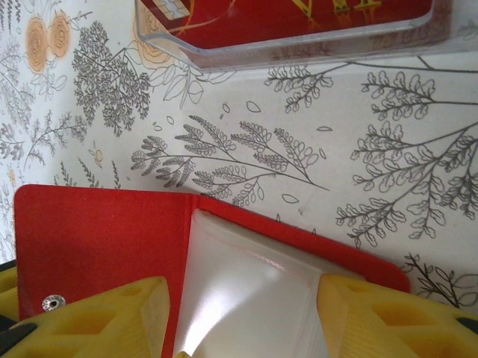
The left/right gap between the gripper fingers and the red credit card located at (208, 24) measures 1.2 cm to the left.
The remaining forward travel before the fingers are even with the red credit card located at (208, 24) is 3.7 cm.
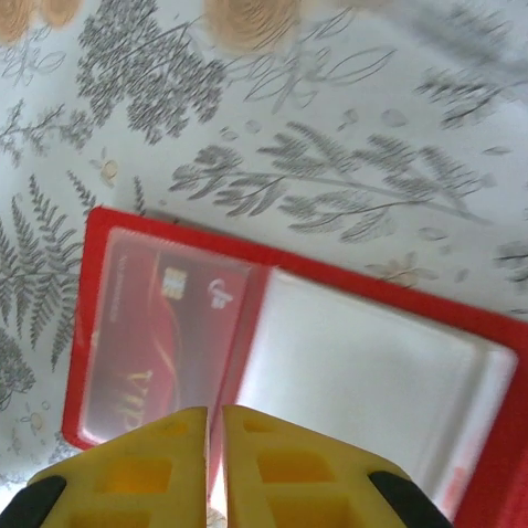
The left/right gap between the gripper fingers and the red credit card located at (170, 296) measures 1.5 cm to the left.
The remaining forward travel before the fingers are even with the red credit card is 7.1 cm.
